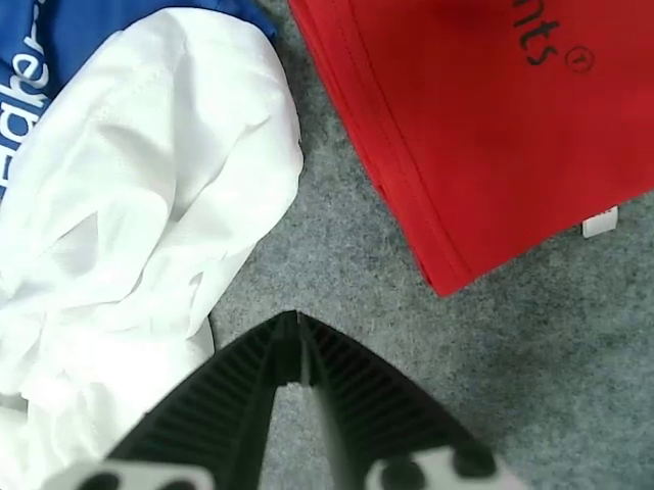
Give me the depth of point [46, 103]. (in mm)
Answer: 177 mm
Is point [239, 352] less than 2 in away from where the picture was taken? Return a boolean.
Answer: false
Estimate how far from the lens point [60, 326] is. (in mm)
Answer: 190 mm
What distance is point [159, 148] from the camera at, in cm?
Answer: 17.8 cm
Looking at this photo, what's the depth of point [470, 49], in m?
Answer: 0.194 m
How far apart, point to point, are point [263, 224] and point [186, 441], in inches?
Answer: 4.8 in
